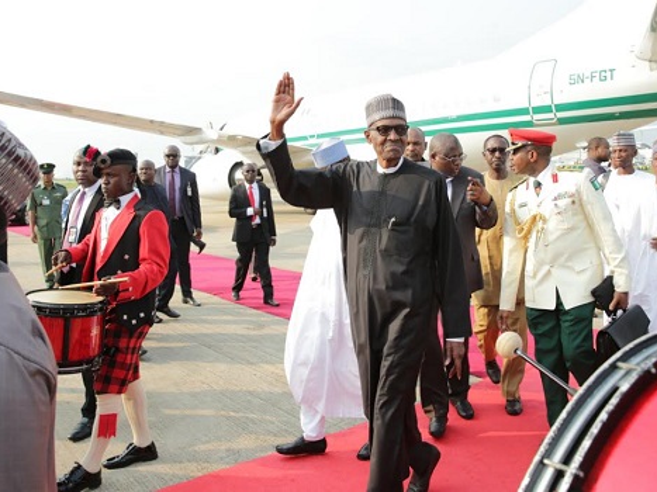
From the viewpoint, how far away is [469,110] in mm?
13132

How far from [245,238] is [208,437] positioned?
161 inches

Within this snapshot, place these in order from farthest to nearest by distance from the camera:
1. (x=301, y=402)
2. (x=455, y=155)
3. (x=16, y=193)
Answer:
(x=455, y=155) > (x=301, y=402) > (x=16, y=193)

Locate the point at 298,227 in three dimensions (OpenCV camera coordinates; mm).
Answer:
(-790, -510, 16833)

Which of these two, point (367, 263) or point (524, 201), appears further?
point (524, 201)

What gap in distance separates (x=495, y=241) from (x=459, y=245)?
1818 millimetres

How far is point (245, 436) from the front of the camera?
3831mm

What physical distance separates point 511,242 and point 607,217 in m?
0.71

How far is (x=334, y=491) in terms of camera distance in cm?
314

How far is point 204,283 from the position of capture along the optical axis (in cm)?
936

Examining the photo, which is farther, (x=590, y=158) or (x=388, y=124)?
(x=590, y=158)

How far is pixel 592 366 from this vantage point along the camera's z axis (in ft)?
11.6

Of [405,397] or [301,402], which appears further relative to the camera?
[301,402]

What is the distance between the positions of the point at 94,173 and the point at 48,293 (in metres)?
0.91

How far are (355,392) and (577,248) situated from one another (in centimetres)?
153

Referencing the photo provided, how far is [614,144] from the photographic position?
201 inches

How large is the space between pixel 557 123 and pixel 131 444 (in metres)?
10.5

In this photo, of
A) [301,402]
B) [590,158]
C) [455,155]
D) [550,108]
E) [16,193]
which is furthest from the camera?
[550,108]

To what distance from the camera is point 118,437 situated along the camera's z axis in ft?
12.7

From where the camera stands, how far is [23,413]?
1.01 metres

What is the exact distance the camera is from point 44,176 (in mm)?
7637

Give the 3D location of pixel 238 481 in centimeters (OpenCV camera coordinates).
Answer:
(-47, 122, 325)

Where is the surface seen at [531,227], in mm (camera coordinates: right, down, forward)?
(1226, -115, 3786)
